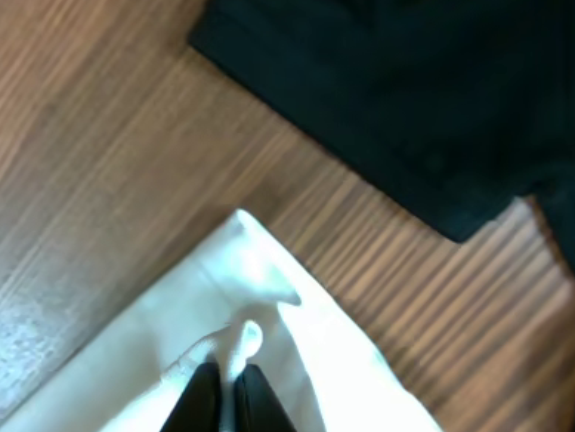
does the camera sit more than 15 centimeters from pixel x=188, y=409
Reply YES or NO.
NO
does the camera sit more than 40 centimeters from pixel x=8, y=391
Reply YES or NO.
NO
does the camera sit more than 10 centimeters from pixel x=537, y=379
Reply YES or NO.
YES
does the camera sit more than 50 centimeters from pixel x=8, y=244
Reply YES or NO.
NO
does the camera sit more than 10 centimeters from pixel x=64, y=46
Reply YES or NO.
YES
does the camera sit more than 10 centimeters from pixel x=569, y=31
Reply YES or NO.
YES
